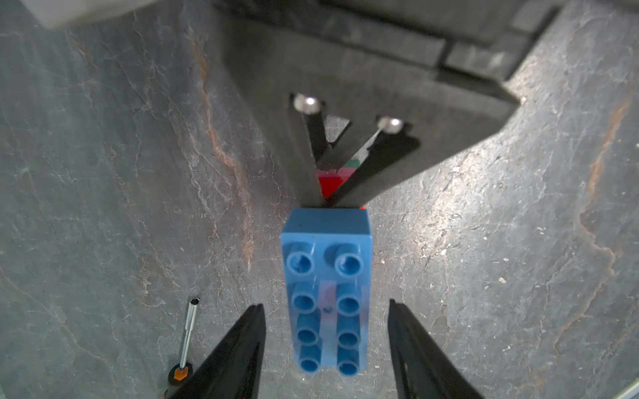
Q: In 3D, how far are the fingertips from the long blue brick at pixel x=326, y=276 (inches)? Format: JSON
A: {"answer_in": 1}
